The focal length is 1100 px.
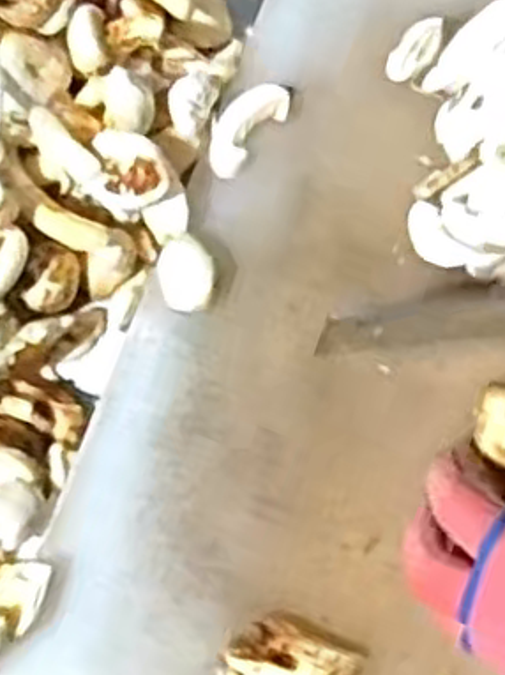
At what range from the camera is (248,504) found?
0.492 m

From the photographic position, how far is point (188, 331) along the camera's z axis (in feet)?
1.625

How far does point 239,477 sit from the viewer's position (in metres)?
0.493

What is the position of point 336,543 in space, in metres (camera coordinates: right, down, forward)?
(0.037, 0.088, 0.489)

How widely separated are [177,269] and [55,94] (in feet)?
0.307

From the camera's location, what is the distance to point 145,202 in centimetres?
47.9

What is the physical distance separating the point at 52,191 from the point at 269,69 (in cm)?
11.5

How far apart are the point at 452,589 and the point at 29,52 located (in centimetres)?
28.3

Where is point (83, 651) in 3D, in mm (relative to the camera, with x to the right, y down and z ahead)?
(-71, 132, 492)

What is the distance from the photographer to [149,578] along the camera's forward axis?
19.41 inches

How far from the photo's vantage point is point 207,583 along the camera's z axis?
492mm

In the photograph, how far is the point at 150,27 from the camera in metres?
0.463

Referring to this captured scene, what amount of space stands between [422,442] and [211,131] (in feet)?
0.551

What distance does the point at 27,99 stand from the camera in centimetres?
47.5

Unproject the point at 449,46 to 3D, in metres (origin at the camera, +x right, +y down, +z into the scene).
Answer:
(0.090, -0.132, 0.488)

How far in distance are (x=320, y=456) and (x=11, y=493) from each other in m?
0.132

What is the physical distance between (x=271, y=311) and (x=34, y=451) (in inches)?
4.69

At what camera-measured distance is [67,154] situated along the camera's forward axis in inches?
18.90
